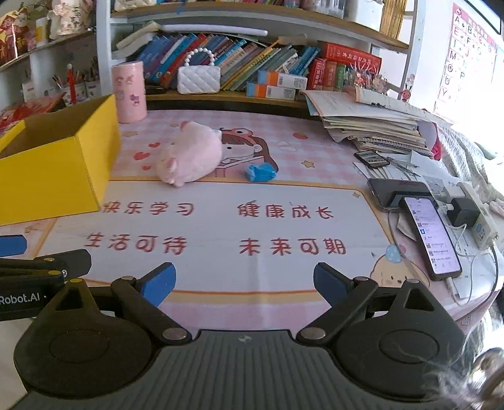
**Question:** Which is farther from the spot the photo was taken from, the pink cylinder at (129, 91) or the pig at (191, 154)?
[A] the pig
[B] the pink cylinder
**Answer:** [B] the pink cylinder

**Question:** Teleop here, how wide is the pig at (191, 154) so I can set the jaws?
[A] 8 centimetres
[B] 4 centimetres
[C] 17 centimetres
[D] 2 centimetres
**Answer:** [A] 8 centimetres

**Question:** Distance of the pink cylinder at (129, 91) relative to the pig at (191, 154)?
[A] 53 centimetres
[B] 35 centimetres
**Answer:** [B] 35 centimetres

